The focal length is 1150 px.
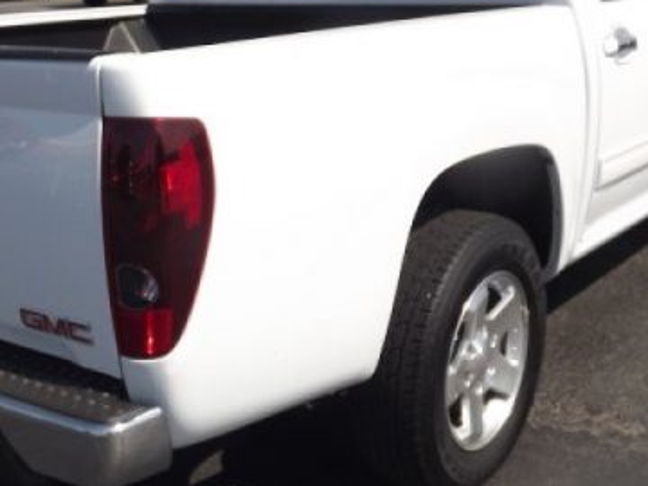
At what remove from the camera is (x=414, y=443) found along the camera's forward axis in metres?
3.09

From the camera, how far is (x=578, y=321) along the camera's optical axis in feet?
16.1

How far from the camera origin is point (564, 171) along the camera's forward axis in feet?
12.3

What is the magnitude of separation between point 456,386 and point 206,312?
1.12 metres

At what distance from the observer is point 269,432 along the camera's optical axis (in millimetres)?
3925

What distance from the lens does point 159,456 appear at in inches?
96.6

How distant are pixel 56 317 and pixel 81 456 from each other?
1.04 ft

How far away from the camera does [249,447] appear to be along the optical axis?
382cm

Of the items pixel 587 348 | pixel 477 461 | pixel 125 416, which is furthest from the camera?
pixel 587 348

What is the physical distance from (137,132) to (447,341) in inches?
46.3

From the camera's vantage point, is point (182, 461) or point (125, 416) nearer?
point (125, 416)

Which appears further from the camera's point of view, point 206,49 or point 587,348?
point 587,348

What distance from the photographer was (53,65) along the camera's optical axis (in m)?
2.37

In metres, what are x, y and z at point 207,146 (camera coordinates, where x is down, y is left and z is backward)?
(-0.20, 0.24, -2.33)

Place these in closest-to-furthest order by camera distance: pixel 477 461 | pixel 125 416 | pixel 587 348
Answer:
pixel 125 416
pixel 477 461
pixel 587 348

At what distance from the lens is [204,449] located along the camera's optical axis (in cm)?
368

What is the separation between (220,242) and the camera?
2399 millimetres

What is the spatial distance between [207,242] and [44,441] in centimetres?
56

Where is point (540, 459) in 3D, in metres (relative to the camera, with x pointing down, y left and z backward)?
(0.68, -0.68, -3.69)

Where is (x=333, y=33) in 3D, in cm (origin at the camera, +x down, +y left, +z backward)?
(-50, -2, -275)

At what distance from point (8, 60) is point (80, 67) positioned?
227 millimetres

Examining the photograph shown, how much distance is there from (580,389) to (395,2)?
1.58m

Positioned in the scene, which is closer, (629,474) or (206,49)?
(206,49)
